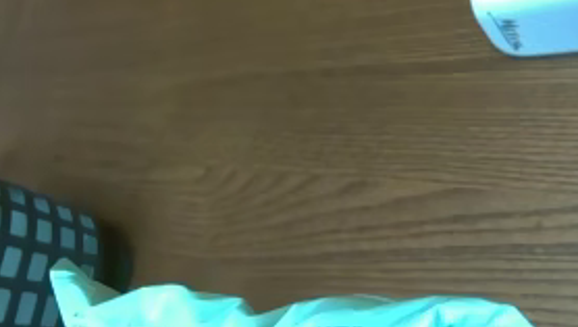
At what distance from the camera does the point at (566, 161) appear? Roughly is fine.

~40 centimetres.

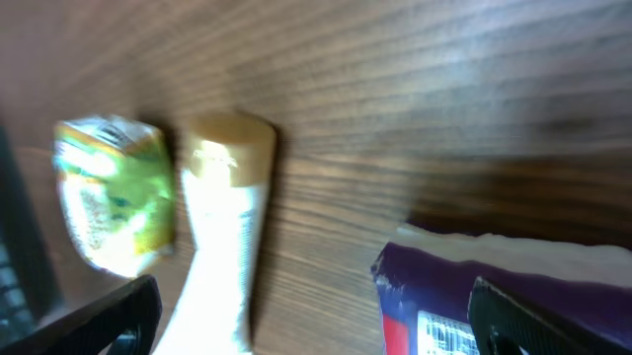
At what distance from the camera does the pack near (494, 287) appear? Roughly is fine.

~8 centimetres.

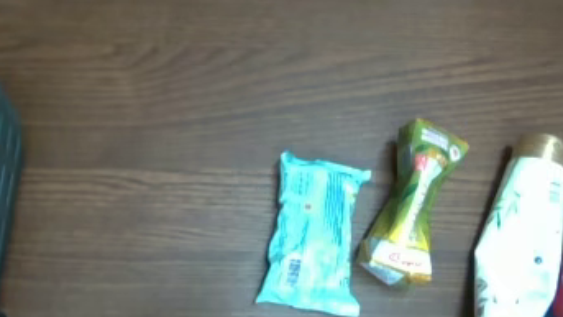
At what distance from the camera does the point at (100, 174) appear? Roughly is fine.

~47 centimetres.

